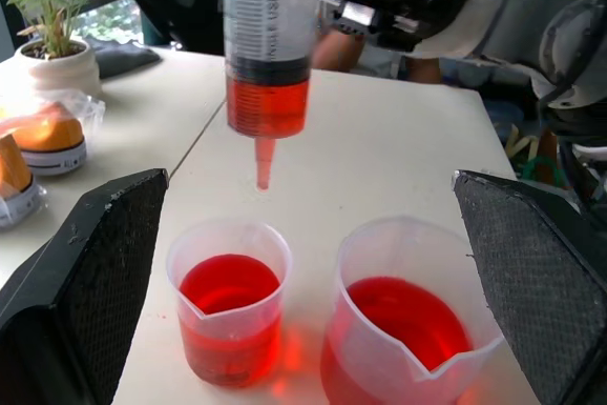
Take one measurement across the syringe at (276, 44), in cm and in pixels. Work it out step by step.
Actual size ≈ 3.7 cm
Opposite edges: (226, 44), (313, 44)
Size in pixels = 313 − 226 = 87 px
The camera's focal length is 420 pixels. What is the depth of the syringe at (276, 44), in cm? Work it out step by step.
Distance from the camera = focal length × actual size / size in pixels = 420 × 3.7 / 87 = 17.9 cm
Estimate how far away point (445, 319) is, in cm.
25.6
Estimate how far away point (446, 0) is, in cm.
17.9
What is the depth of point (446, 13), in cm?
18.1
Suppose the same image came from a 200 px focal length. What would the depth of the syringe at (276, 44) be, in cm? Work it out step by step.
Distance from the camera = focal length × actual size / size in pixels = 200 × 3.7 / 87 = 8.5 cm
